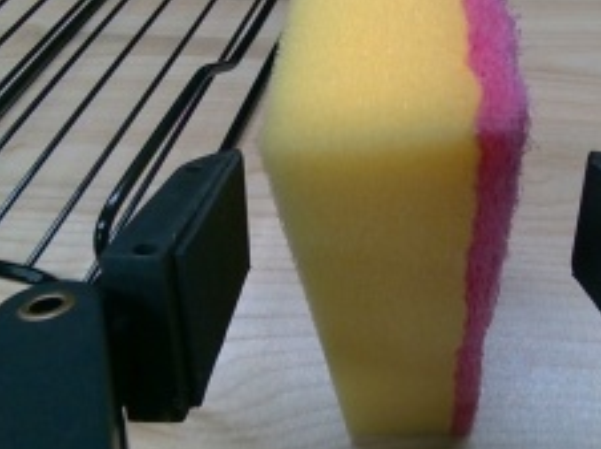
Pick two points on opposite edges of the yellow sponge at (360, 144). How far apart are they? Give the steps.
True size ≈ 2.8 cm
Edge pixels: (261, 144), (525, 144)
Size in the image = 525 - 261 = 264 px
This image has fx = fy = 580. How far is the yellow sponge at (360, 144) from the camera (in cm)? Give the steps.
Distance from the camera = focal length · true size / size in the image = 580 · 2.8 / 264 = 6.2 cm
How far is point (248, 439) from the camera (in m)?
0.147
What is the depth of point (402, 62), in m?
0.067
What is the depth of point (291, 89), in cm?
6.7
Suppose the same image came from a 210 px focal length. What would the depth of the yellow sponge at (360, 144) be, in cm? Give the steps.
Distance from the camera = focal length · true size / size in the image = 210 · 2.8 / 264 = 2.2 cm
